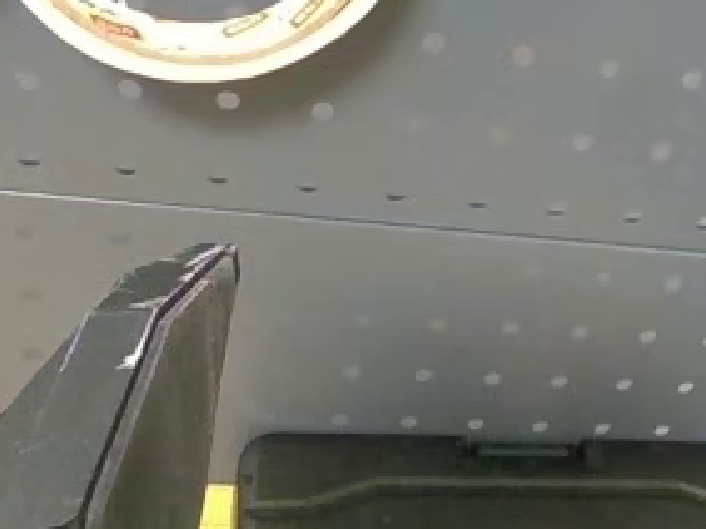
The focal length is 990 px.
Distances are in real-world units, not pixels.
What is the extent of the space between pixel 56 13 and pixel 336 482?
0.587 ft

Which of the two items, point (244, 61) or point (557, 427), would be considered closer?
point (244, 61)

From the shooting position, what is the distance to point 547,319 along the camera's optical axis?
1.025ft

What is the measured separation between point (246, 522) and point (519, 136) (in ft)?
0.48

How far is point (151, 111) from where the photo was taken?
25.3cm

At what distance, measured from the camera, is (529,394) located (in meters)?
0.34

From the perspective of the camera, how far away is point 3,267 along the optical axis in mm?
285

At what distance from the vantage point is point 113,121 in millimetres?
254

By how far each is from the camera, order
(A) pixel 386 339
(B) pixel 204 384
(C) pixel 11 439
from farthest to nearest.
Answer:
(A) pixel 386 339 → (B) pixel 204 384 → (C) pixel 11 439

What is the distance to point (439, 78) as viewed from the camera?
0.25m

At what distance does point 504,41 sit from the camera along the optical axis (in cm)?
24.7

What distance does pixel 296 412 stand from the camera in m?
0.33

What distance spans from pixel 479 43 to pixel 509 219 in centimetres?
5.9

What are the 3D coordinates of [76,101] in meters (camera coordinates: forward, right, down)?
(0.250, -0.068, -0.040)

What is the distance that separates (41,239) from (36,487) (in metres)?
0.21

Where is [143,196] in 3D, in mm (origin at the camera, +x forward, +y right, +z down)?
(271, -56, -18)

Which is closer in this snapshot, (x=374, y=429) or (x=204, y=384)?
(x=204, y=384)

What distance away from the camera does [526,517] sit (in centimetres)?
32.6

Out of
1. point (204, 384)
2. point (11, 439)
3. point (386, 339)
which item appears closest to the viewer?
point (11, 439)

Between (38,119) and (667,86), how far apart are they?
163 millimetres

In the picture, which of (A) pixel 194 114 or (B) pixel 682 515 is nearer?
(A) pixel 194 114

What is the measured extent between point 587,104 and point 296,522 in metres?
0.16

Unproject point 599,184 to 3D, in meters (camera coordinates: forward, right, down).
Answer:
(0.279, 0.071, -0.023)
